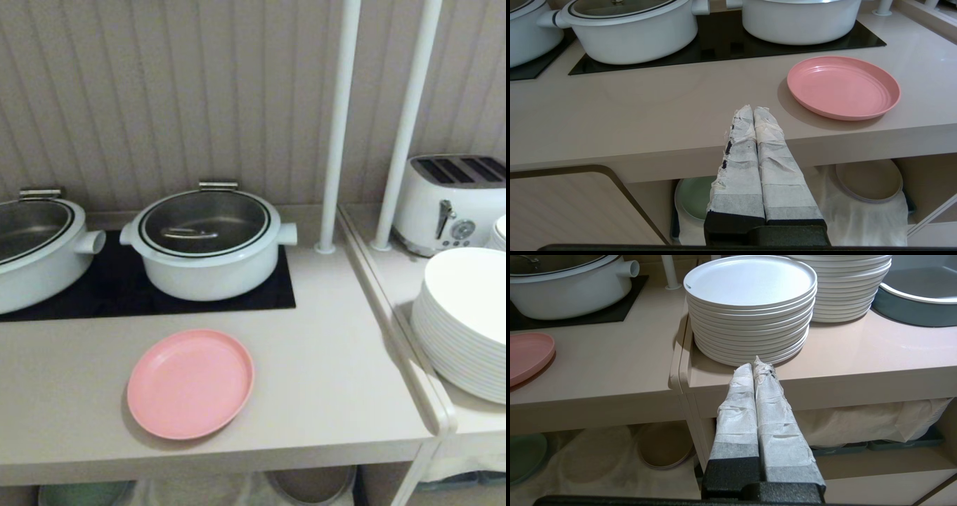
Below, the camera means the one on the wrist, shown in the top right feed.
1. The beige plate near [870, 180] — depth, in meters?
Roughly 0.751 m.
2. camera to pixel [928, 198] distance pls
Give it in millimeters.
Somewhere near 669 mm.
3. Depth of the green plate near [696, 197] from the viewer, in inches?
Somewhere near 30.2 in.
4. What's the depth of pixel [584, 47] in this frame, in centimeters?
That's 56.5 cm.
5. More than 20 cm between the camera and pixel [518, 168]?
yes
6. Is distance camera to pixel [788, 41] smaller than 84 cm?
yes
